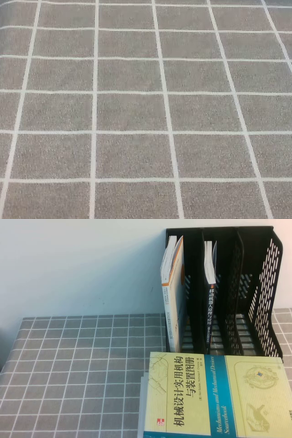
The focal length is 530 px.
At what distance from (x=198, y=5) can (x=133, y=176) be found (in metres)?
0.22

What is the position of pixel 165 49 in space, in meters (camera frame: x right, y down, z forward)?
(0.016, -0.049, 0.437)

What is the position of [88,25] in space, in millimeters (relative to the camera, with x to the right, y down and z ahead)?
(-50, -73, 459)

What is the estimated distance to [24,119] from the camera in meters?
0.37

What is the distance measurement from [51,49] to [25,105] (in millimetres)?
69

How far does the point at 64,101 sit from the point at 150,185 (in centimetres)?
9.7

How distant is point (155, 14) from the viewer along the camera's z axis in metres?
0.48

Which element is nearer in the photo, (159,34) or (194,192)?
(194,192)

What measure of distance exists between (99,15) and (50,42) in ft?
0.19

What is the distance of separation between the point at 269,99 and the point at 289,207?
0.330 ft

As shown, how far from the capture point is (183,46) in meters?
0.44

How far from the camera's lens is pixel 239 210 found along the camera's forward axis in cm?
31.7

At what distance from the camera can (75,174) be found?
33.1 cm

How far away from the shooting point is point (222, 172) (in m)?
0.34

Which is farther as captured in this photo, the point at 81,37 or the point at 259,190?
the point at 81,37

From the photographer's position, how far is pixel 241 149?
355mm

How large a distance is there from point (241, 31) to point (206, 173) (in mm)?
173

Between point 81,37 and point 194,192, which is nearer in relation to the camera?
point 194,192

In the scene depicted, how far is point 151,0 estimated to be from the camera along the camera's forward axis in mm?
498

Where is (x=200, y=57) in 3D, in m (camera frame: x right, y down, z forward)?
(0.044, -0.042, 0.431)

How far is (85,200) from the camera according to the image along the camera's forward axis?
1.037 feet
